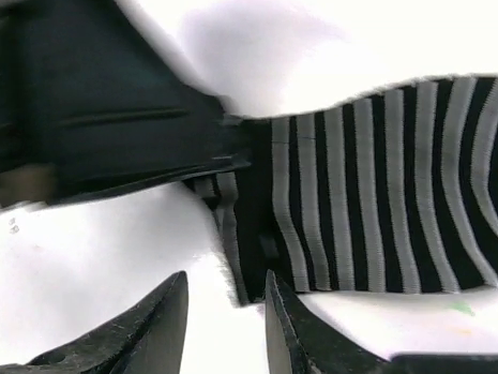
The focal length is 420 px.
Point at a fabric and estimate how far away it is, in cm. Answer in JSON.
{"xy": [427, 185], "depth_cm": 16.2}
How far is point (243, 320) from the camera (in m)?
0.19
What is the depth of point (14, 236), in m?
0.24
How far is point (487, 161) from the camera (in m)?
0.15
